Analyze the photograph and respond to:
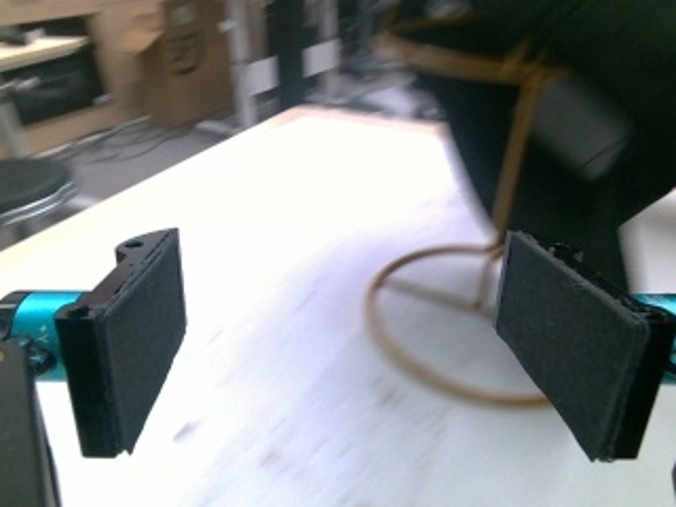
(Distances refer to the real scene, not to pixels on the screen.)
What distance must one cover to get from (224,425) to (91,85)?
264.1cm

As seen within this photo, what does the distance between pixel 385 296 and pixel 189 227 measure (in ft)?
0.691

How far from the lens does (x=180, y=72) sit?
2404mm

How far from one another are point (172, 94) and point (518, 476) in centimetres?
258.7

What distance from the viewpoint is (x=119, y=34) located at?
242.3cm

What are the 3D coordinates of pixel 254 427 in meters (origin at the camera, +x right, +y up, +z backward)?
(-0.046, -0.096, -0.250)

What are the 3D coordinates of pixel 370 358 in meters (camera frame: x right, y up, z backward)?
(0.020, -0.067, -0.296)

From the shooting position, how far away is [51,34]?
211.4cm

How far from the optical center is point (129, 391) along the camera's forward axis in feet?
0.245

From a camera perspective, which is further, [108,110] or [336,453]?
[108,110]

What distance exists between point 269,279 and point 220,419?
0.442 feet

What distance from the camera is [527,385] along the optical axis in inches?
10.96

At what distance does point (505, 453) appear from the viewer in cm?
24.2

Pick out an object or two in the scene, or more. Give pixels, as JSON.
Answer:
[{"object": "cap", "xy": [634, 83]}]

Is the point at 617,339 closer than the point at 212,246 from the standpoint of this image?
Yes

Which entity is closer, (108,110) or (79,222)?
(79,222)

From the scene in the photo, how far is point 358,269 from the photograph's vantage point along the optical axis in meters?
0.381

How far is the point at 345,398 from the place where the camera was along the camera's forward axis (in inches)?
10.61
